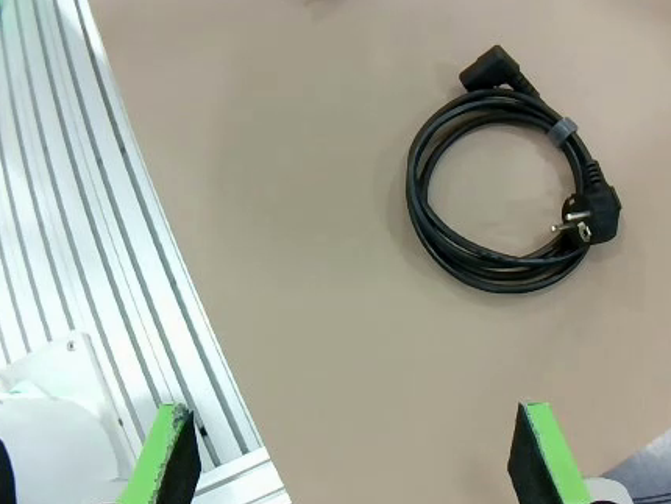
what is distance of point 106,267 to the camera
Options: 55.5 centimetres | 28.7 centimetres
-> 55.5 centimetres
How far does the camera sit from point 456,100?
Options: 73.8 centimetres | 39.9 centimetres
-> 39.9 centimetres
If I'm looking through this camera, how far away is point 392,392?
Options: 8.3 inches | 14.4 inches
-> 14.4 inches
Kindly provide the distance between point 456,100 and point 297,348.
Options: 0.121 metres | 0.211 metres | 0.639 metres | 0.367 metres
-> 0.211 metres
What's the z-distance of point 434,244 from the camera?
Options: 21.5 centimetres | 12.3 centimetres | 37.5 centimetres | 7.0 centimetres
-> 37.5 centimetres
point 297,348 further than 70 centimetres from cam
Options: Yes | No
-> No
